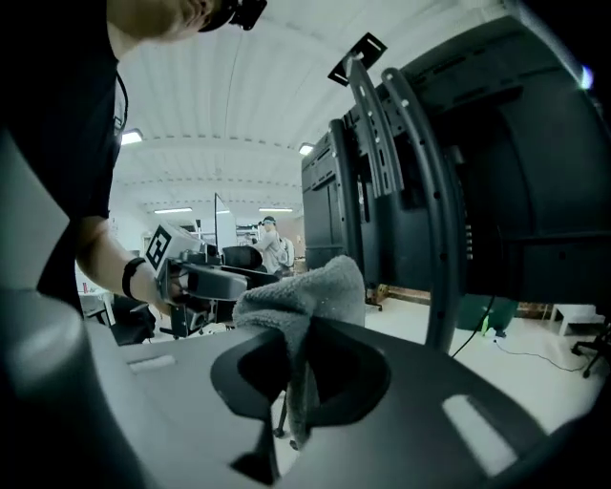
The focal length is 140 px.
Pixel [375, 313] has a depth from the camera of 2.11 m.
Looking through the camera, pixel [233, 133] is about 1.77 m away.
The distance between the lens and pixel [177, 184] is 2.65 m.
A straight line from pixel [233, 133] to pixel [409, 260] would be 2.65 m long.
